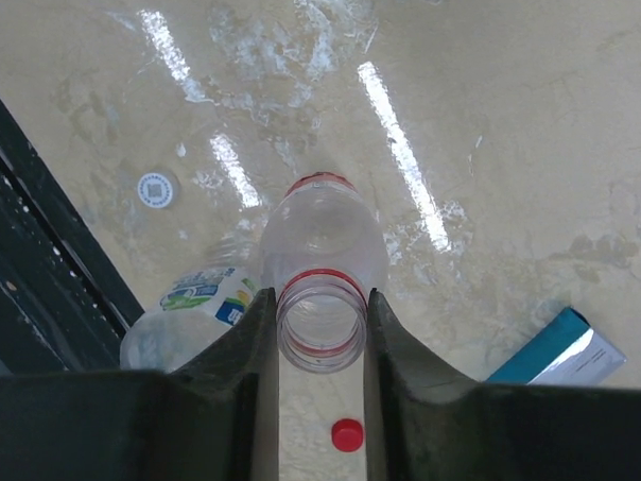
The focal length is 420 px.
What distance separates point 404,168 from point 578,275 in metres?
0.18

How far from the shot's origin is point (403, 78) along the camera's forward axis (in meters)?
0.32

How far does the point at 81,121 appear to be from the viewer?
0.33m

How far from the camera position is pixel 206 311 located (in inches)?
8.97

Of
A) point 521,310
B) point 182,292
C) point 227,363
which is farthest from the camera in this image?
point 521,310

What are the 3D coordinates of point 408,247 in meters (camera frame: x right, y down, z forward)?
(0.075, 0.006, 0.356)

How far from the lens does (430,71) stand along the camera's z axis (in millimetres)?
315

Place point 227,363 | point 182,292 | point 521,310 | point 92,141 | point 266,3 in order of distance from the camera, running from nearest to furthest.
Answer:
point 227,363 < point 182,292 < point 266,3 < point 92,141 < point 521,310

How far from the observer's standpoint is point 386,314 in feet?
0.37

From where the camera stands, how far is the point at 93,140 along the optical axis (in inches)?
13.32

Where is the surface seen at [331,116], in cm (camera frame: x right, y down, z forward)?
(0.9, -9.7, 32.7)

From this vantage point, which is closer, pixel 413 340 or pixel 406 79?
pixel 413 340

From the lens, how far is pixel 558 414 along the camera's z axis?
3.1cm

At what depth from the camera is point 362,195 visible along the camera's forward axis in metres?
0.34

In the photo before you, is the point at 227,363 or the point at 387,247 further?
the point at 387,247

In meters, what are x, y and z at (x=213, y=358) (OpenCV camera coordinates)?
(-0.022, 0.024, 0.085)

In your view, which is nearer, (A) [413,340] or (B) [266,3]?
(A) [413,340]

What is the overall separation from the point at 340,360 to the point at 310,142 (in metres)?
0.22

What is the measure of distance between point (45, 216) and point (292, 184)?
0.711ft

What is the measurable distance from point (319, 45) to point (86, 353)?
0.34m

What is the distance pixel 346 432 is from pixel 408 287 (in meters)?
0.16

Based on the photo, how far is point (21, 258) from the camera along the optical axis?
36.3 cm

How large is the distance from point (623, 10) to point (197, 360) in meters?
0.38
